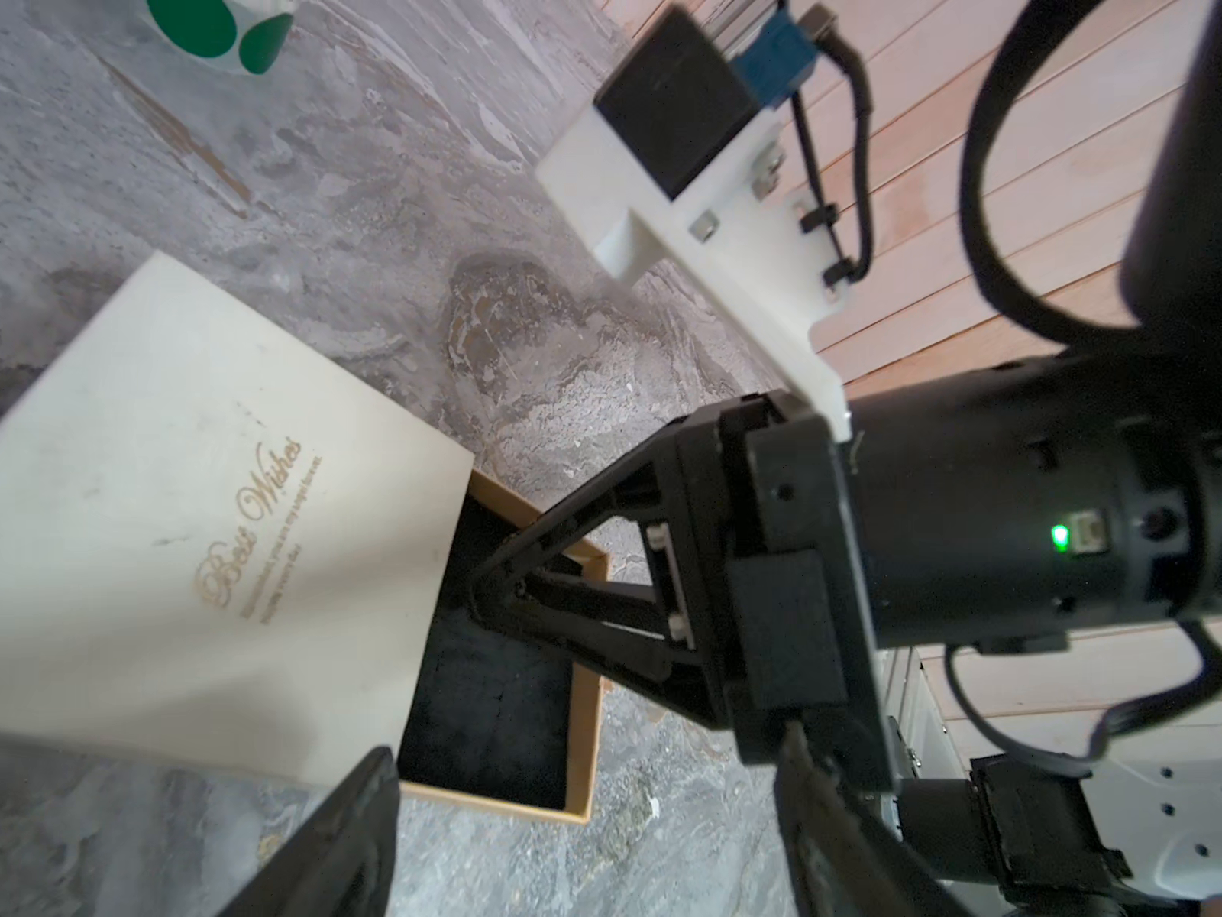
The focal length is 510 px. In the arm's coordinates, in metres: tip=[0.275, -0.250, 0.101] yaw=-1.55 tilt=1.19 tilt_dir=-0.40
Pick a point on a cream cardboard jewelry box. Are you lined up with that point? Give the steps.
Cream cardboard jewelry box: pixel (160, 584)
Going straight down, the gripper lands at: (369, 775)
Error right in the image ≈ -0.066 m
Error up in the image ≈ 0.027 m
Image right, in the arm's axes = (cos(yaw), sin(yaw)) = (cos(-1.55), sin(-1.55)) = (0.021, -1.000)
Image up, in the arm's axes = (-sin(yaw), cos(yaw)) = (1.000, 0.021)
Move = error right * image right + error up * image up = -0.066 * (0.021, -1.000) + 0.027 * (1.000, 0.021) = (0.026, 0.067) m
New position = tip + move = (0.275, -0.250) + (0.026, 0.067) = (0.301, -0.183) m
Length of the move = sqrt(0.026^2 + 0.067^2) = 0.072 m
Lined up (within 0.02 m)? 0.072 >= 0.02, so no
